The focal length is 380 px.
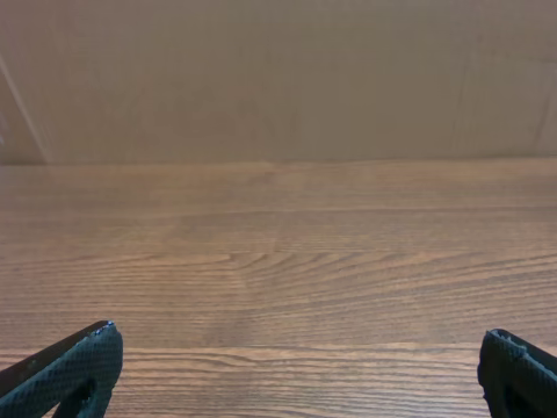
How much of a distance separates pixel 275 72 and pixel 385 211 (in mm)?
257

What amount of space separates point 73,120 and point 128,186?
5.86 inches

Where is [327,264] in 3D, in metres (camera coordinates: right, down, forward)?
(0.051, 0.056, 0.384)

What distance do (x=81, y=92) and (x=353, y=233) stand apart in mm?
455

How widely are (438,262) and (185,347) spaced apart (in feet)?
0.830

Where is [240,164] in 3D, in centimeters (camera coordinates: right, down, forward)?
(-6.0, -7.2, 61.6)

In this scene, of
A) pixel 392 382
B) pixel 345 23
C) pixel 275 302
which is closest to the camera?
pixel 392 382

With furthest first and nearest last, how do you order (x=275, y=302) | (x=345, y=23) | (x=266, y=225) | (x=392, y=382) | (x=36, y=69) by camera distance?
(x=36, y=69) → (x=345, y=23) → (x=266, y=225) → (x=275, y=302) → (x=392, y=382)

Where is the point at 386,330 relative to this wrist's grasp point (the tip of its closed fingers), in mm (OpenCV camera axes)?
(84, 66, 209)

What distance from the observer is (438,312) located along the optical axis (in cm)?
31.7

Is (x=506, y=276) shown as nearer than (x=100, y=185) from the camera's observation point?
Yes

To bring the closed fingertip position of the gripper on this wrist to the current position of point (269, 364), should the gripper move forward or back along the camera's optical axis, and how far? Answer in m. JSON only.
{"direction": "forward", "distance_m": 0.189}

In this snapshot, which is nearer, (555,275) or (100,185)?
(555,275)

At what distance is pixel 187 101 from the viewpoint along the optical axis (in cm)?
57.6

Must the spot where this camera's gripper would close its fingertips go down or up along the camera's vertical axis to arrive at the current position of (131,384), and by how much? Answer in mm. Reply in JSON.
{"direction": "down", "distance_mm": 93}

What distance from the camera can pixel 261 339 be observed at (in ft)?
1.000

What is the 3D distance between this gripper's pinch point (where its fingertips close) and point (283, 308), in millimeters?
245

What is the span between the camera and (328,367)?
278mm

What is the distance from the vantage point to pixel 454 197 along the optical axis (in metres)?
0.487

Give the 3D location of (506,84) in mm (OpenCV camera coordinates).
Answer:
(339, -186, 535)

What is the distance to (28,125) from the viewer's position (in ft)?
2.016

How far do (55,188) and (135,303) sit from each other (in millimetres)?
321

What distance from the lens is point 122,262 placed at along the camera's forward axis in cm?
40.6

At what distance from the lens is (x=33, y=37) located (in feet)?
1.772

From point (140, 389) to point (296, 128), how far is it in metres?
0.426

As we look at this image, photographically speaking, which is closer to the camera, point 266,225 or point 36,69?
point 266,225

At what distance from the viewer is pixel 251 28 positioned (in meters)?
0.515
